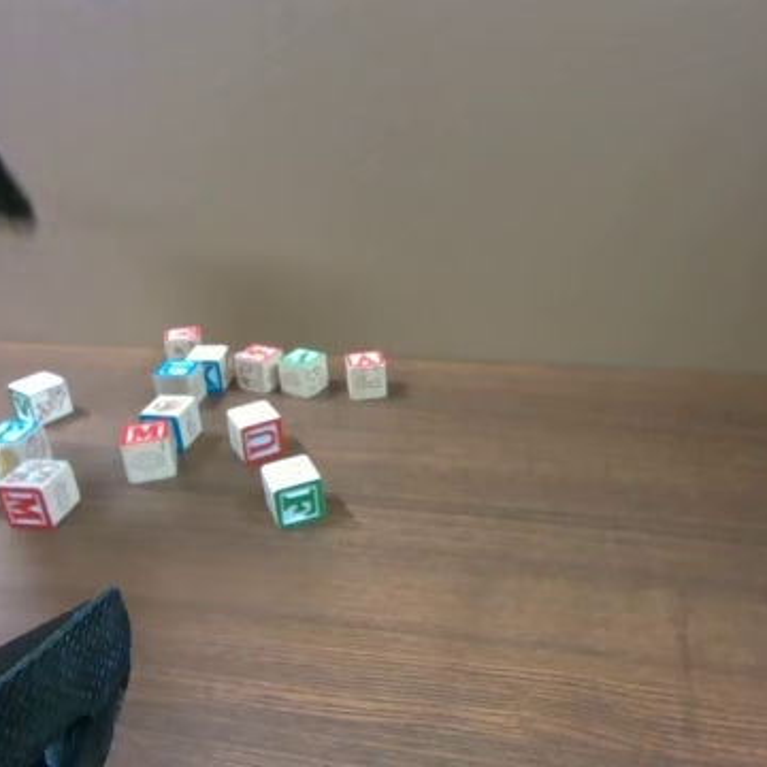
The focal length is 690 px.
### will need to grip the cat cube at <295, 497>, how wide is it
0.032 meters

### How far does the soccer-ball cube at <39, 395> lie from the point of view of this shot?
0.522 meters, roughly.

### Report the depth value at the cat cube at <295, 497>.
Around 0.410 meters.

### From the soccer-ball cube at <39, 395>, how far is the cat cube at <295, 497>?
Looks like 0.256 meters.

